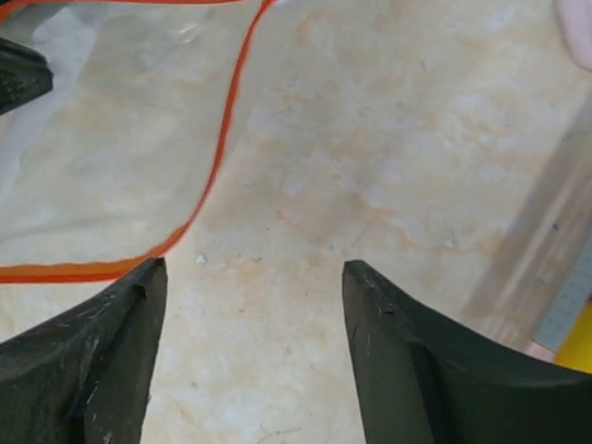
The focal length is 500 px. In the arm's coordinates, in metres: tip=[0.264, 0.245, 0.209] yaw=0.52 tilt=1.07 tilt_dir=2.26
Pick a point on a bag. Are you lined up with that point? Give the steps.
Bag: pixel (47, 197)
Where the gripper would land if it went straight down: (346, 275)
Offset right in the picture ≈ -0.249 m
Offset up in the picture ≈ 0.065 m
Picture right, in the arm's axes = (cos(yaw), sin(yaw)) = (cos(0.52), sin(0.52)) = (0.868, 0.497)
Picture up, in the arm's axes = (-sin(yaw), cos(yaw)) = (-0.497, 0.868)
Move = offset right × picture right + offset up × picture up = -0.249 × (0.868, 0.497) + 0.065 × (-0.497, 0.868) = (-0.248, -0.067) m
Goal = tip + move = (0.264, 0.245) + (-0.248, -0.067) = (0.016, 0.178) m
Length of the move = √((-0.248)² + (-0.067)²) = 0.257 m
Lined up (within 0.02 m)? 0.257 ≥ 0.02, so no
